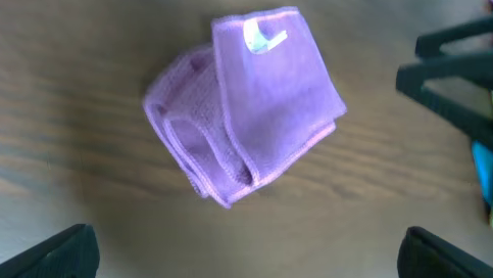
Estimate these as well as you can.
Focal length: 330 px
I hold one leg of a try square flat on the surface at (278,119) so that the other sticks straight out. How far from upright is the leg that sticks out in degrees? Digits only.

21

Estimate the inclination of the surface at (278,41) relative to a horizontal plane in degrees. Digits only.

4

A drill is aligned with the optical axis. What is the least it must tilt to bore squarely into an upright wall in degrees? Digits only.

60

